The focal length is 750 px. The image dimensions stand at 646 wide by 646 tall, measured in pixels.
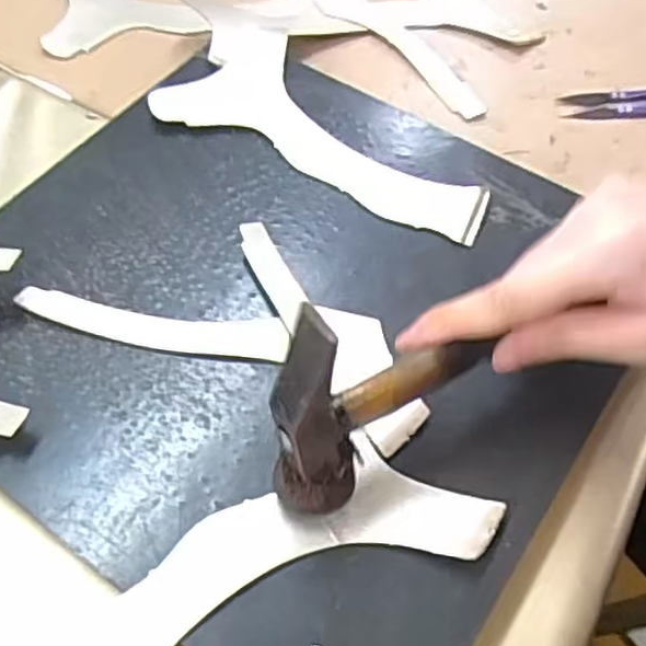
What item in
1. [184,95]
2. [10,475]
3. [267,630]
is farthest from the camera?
[184,95]

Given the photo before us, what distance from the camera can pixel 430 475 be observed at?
1.018 ft

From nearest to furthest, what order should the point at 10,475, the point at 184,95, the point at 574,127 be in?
the point at 10,475 → the point at 184,95 → the point at 574,127

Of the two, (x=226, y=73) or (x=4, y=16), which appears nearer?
(x=226, y=73)

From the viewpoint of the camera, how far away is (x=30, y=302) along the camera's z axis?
0.342 meters

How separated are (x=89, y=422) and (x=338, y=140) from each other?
0.687 feet

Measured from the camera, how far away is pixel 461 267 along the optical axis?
1.237 ft

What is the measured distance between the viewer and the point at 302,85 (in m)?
0.446

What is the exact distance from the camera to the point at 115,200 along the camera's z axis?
0.389 m

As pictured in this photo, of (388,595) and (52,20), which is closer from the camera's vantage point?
(388,595)

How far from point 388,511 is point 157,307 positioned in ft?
0.473

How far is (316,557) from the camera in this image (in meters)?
0.287

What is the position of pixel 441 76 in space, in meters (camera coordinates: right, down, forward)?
(0.076, -0.159, 0.500)

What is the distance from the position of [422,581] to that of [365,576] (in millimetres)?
22

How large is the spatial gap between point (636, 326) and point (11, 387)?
0.258 metres

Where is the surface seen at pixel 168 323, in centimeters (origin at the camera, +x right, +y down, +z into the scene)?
(-7.2, 0.0, 34.6)

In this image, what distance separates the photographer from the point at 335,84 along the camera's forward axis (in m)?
0.451

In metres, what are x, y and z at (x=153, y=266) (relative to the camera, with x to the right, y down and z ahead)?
(-0.083, -0.027, 0.365)

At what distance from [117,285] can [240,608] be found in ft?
0.546

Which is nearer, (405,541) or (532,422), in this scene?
(405,541)

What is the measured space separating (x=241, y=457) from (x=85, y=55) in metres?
0.320

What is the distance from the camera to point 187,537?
0.932 ft

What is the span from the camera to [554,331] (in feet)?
0.955
